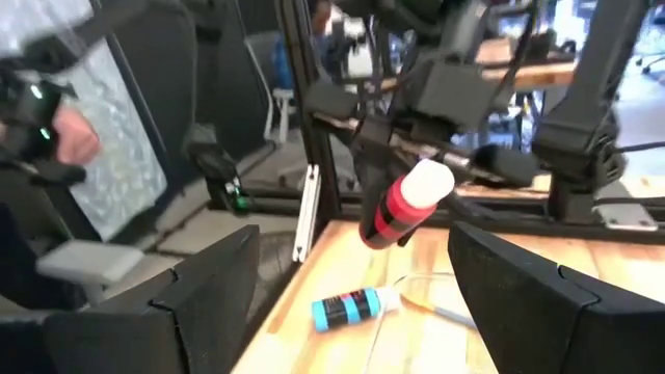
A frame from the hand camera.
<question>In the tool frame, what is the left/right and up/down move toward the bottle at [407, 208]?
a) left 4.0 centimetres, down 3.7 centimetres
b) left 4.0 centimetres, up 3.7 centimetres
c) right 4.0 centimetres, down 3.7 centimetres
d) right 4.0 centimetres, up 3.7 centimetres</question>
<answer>c</answer>
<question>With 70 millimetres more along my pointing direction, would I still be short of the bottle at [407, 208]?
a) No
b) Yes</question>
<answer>b</answer>
